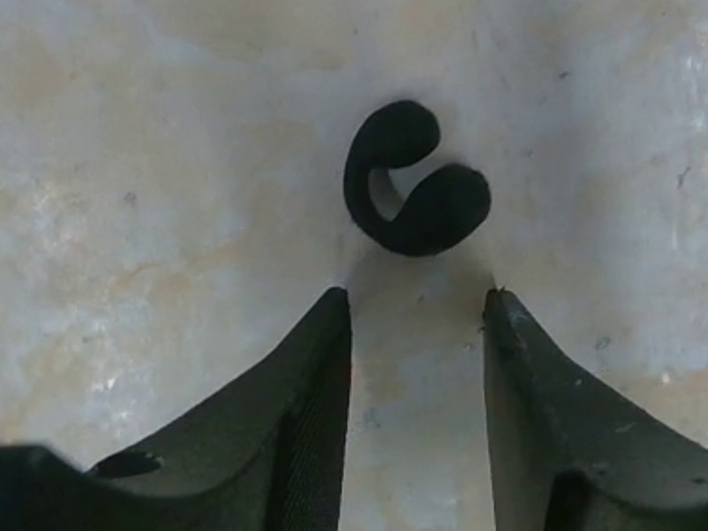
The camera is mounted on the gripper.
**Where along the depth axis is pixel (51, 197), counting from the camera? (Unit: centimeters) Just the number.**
15.6

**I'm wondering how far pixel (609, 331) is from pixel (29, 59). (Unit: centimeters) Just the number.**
11.8

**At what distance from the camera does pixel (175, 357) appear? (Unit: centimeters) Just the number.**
16.2

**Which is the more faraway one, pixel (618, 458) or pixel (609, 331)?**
pixel (609, 331)

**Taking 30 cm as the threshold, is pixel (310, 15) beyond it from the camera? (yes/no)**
No

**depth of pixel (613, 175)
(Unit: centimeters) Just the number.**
14.4

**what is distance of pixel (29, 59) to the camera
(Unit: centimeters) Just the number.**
15.0

